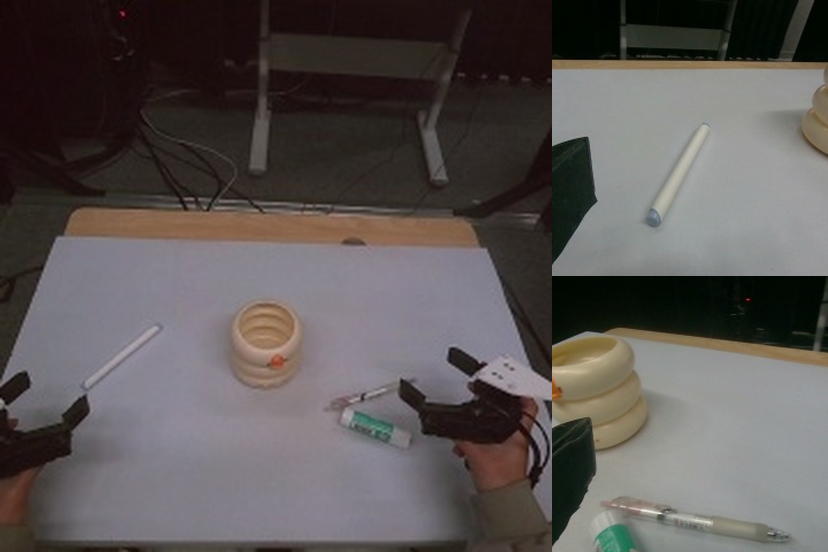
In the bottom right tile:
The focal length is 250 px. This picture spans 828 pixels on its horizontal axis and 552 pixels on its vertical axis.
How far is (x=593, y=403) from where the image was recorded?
237mm

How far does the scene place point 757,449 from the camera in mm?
249

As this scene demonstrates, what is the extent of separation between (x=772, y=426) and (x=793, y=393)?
73 mm

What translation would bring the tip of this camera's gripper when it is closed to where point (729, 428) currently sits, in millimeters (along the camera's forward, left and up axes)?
(167, -35, -10)

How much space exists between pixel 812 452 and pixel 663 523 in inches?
5.96

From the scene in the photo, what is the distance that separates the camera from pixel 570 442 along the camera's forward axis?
0.237 feet

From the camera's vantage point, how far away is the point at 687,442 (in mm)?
269

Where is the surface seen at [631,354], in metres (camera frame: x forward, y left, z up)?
(0.256, 0.059, 0.061)

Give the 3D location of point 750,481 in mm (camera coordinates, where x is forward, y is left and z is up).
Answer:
(219, -53, -59)

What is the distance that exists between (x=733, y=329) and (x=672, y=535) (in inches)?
73.77

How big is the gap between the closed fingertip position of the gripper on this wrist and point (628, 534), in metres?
0.11

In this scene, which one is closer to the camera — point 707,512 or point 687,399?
point 707,512

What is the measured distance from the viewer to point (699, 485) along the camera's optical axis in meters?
0.22

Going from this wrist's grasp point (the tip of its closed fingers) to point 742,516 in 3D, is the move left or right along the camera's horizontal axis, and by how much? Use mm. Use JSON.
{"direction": "right", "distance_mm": 31}

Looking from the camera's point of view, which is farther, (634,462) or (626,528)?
(634,462)

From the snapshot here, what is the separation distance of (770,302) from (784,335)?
25.3 centimetres

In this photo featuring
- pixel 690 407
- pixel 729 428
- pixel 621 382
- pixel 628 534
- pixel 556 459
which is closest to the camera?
pixel 556 459

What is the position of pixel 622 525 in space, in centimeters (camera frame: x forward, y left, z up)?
(17.8, 4.8, -8.0)

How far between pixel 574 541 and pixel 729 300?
6.029 feet

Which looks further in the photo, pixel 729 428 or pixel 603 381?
pixel 729 428

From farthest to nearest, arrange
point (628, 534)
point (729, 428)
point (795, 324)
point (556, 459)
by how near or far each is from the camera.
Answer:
point (795, 324) → point (729, 428) → point (628, 534) → point (556, 459)

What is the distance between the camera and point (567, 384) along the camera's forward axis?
220 millimetres

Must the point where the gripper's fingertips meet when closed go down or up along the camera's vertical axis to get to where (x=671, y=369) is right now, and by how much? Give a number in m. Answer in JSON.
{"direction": "up", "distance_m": 0.080}

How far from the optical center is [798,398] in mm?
310

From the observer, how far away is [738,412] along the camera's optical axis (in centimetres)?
30.1

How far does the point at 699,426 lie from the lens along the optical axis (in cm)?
28.8

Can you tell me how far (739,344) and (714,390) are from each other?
0.730 ft
